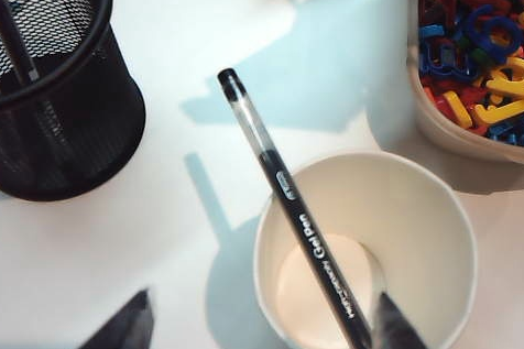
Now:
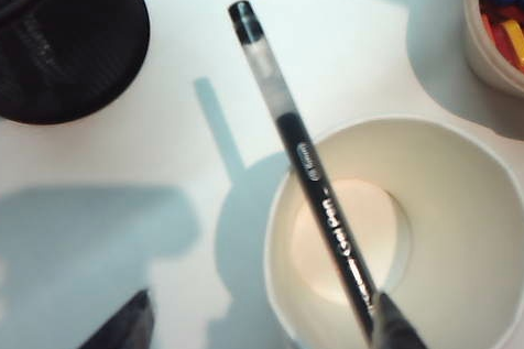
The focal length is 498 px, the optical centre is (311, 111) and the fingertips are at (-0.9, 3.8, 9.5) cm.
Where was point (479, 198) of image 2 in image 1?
[431, 221]
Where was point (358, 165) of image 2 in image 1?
[331, 214]
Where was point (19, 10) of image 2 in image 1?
[40, 89]
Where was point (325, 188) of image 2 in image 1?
[300, 206]
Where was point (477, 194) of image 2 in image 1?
[429, 218]
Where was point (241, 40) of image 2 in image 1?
[228, 98]
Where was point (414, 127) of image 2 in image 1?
[374, 162]
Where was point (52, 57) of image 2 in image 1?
[64, 137]
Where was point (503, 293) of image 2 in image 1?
[457, 294]
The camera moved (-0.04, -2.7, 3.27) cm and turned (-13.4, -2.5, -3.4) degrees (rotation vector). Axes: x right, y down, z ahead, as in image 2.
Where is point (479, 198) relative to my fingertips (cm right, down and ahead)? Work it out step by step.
Same point in image 1: (431, 221)
Lens distortion: small
With the camera's turn undone = (431, 221) rotated by (13.4, 2.5, 3.4) degrees = (448, 111)
Parallax in y = 111 − 198 = -87 px
Pixels from centre = 111 − 111 = 0 px
Depth = (focal length × move down − pixels from centre × move ahead) / parallax = (498 × (-2.7) − 0 × 3.27) / (-87) = (-1344.6 − 0) / (-87) = -1344.6 / (-87) = 15.5 cm
Right of the camera = (x − centre x) × depth / focal length = (479 − 311) × 15.5 / 498 = 5.2 cm
Down from the camera = (y − centre y) × depth / focal length = (198 − 111) × 15.5 / 498 = 2.7 cm
From the fingertips = (right, down, depth) − fingertips = (5.2, 2.7, 15.5) − (-0.9, 3.8, 9.5) = (6.1, -1.1, 6.0) cm
Would closing now pinch that exact spot? no
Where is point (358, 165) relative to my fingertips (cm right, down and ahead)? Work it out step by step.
Same point in image 1: (331, 214)
Lens distortion: small
With the camera's turn undone = (331, 214) rotated by (13.4, 2.5, 3.4) degrees = (350, 98)
Parallax in y = 98 − 165 = -67 px
Pixels from centre = 98 − 111 = -13 px
Depth = (focal length × move down − pixels from centre × move ahead) / parallax = (498 × (-2.7) − (-13) × 3.27) / (-67) = (-1344.6 − (-42.51)) / (-67) = -1302.09 / (-67) = 19.4 cm
Right of the camera = (x − centre x) × depth / focal length = (358 − 311) × 19.4 / 498 = 1.8 cm
Down from the camera = (y − centre y) × depth / focal length = (165 − 111) × 19.4 / 498 = 2.1 cm
From the fingertips = (right, down, depth) − fingertips = (1.8, 2.1, 19.4) − (-0.9, 3.8, 9.5) = (2.7, -1.7, 9.9) cm
Would closing now pinch that exact spot? no
